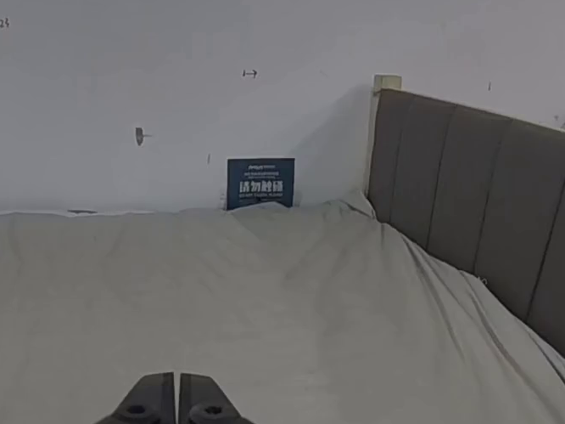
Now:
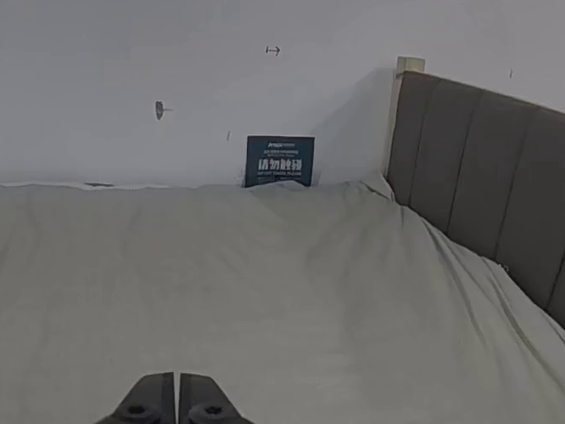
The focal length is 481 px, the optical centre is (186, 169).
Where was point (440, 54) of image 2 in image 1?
[417, 72]
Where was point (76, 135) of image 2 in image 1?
[58, 162]
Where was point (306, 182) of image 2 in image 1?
[287, 203]
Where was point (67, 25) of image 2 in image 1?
[47, 54]
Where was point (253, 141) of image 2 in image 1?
[233, 164]
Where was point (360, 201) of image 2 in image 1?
[340, 220]
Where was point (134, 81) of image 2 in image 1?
[114, 107]
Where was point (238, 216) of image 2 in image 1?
[218, 238]
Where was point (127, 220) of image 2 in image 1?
[109, 245]
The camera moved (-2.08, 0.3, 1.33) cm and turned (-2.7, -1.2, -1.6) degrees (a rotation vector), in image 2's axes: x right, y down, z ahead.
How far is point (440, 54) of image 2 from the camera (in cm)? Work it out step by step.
Match in image 1: (417, 72)
Lens distortion: too large to triangulate
Depth by eye ≈ 116.9 cm
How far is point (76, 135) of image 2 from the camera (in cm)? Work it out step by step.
Match in image 1: (58, 162)
Lens distortion: small
Without the rotation = (58, 162) rotated by (2.7, 1.2, 1.6) degrees = (69, 136)
Parallax in x = 69 - 76 = -7 px, too small to triangulate
Depth by eye ≈ 117.1 cm
